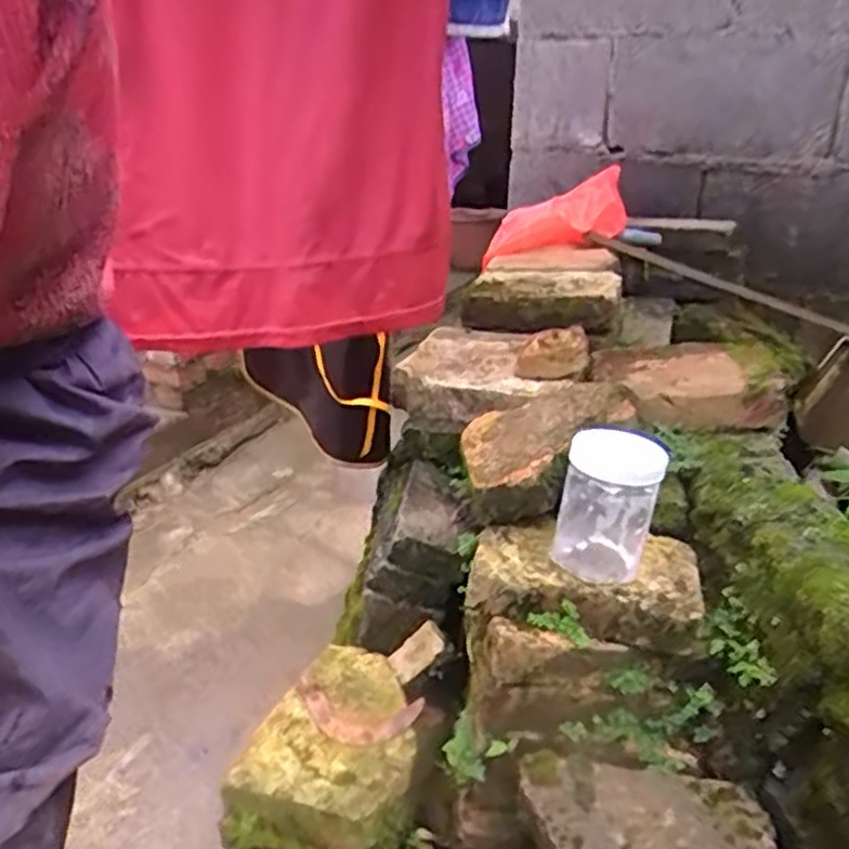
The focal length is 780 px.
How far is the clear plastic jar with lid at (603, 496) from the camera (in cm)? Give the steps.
Opposite edges: (625, 429), (587, 582)
True size: about 15.1 cm
Size in pixels = sqrt((625 - 587)^2 + (582 - 429)^2) = 158 px
Depth = focal length * true size / size in pixels = 780 * 15.1 / 158 = 74.5 cm
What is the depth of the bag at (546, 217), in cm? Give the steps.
Opposite edges: (482, 260), (621, 197)
True size: about 29.1 cm
Size in pixels = sqrt((621 - 482)^2 + (260 - 197)^2) = 153 px
Depth = focal length * true size / size in pixels = 780 * 29.1 / 153 = 148.4 cm
